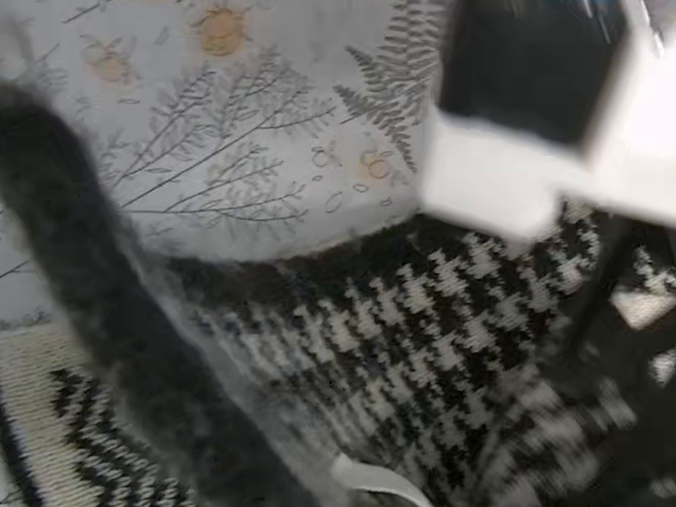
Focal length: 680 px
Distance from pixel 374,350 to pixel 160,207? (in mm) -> 98 mm.
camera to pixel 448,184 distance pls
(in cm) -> 14.5 cm.
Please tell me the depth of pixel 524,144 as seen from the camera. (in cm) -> 13.5 cm.
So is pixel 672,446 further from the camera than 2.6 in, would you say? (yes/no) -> Yes.
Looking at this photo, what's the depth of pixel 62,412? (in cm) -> 28.3 cm.
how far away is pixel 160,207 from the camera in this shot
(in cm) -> 30.5 cm.
